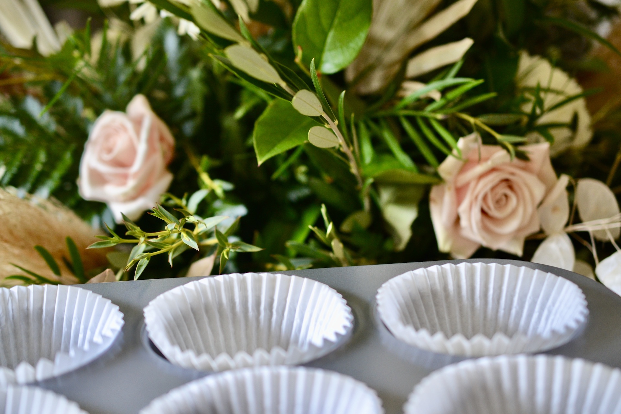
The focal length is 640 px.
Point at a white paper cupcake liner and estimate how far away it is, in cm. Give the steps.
Pixel: (482, 309)
Edges: (377, 307), (588, 311)
Size in pixels = sqrt((588 - 377)^2 + (311 - 307)^2) = 211 px
Actual size: about 6.9 cm
Distance = focal length * actual size / size in pixels = 640 * 6.9 / 211 = 20.9 cm
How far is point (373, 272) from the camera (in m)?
0.22
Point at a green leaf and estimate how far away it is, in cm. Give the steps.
Pixel: (430, 88)
Edges: (395, 107), (473, 79)
Size in pixels = sqrt((473 - 395)^2 + (107 - 79)^2) = 83 px
Actual size: about 3.2 cm
Distance = focal length * actual size / size in pixels = 640 * 3.2 / 83 = 24.7 cm
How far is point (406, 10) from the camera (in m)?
0.27
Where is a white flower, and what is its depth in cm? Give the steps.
Pixel: (551, 97)
Edges: (524, 51), (579, 148)
Size in pixels = sqrt((579 - 524)^2 + (148 - 51)^2) = 112 px
Actual size: about 5.0 cm
Distance = focal length * actual size / size in pixels = 640 * 5.0 / 112 = 28.6 cm
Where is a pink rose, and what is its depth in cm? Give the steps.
Pixel: (127, 159)
Edges: (115, 219), (142, 95)
Size in pixels = sqrt((142 - 115)^2 + (219 - 95)^2) = 127 px
Actual size: about 5.7 cm
Distance = focal length * actual size / size in pixels = 640 * 5.7 / 127 = 28.7 cm
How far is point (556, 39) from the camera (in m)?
0.34
